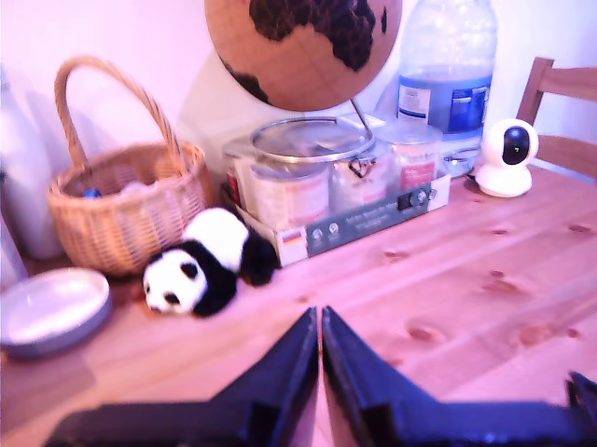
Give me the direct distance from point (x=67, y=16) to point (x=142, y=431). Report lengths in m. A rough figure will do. Straight line: 0.64 m.
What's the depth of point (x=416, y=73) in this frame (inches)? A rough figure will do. Point (x=416, y=73) sits about 28 in away.
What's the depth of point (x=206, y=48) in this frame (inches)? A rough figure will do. Roughly 25 in from the viewpoint.
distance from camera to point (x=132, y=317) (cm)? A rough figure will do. I'd say 49 cm.
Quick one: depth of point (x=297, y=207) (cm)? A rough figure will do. 53 cm.
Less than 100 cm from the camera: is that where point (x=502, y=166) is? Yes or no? Yes
